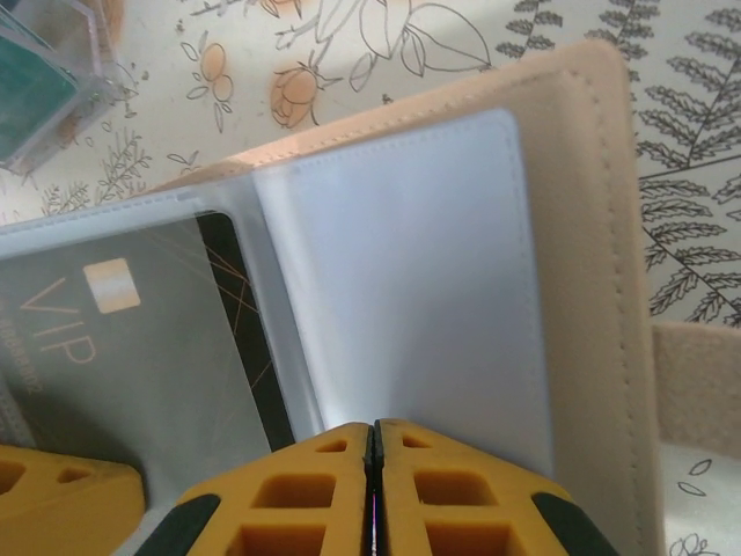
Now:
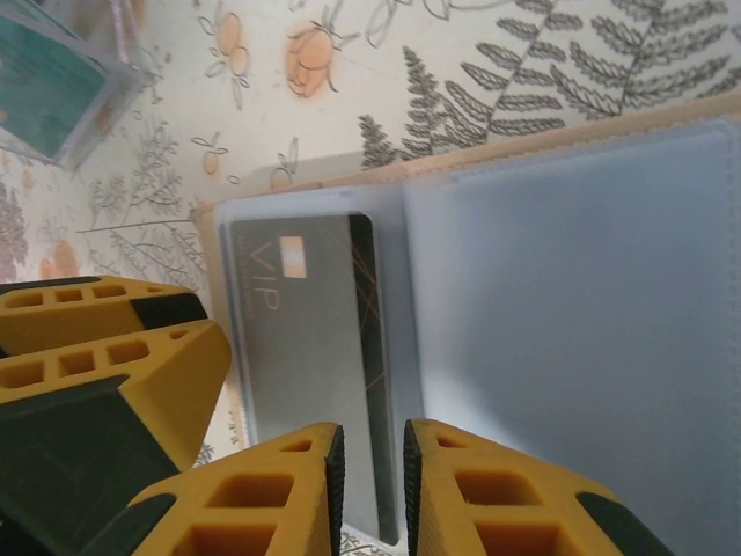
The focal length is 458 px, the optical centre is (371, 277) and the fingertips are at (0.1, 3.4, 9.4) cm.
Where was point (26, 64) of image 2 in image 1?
out of view
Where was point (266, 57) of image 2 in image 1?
[251, 87]
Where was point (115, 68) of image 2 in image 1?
[87, 80]
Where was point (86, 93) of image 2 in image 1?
[51, 101]
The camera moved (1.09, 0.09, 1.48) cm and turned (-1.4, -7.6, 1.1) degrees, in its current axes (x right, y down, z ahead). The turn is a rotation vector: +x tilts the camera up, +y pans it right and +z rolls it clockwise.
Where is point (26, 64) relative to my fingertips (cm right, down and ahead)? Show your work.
Same point in image 1: out of view, so can't triangulate
Depth ≈ 18.6 cm
Right of the camera ≈ -14.2 cm
Down from the camera ≈ -8.7 cm
From the fingertips = (right, down, depth) − fingertips = (-14.2, -8.7, 18.6) − (0.1, 3.4, 9.4) = (-14.3, -12.1, 9.2) cm
Between the fingers? no
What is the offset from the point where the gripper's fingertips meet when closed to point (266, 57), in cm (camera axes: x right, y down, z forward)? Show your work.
Same point in image 1: (251, 87)
Lens distortion: small
Without the rotation = (251, 87) rotated by (1.4, 7.6, -1.1) degrees = (310, 81)
Parallax in x = 310 − 266 = 44 px
Pixels from centre = 310 − 371 = -61 px
Depth = (focal length × move right − pixels from centre × move ahead) ÷ parallax = (458 × 1.09 − (-61) × 1.48) ÷ 44 = (499.22 − (-90.28)) ÷ 44 = 589.5 ÷ 44 = 13.4 cm
Right of the camera = (x − centre x) × depth ÷ focal length = (266 − 371) × 13.4 ÷ 458 = -3.1 cm
Down from the camera = (y − centre y) × depth ÷ focal length = (57 − 277) × 13.4 ÷ 458 = -6.4 cm
From the fingertips = (right, down, depth) − fingertips = (-3.1, -6.4, 13.4) − (0.1, 3.4, 9.4) = (-3.2, -9.8, 4.0) cm
Between the fingers? no
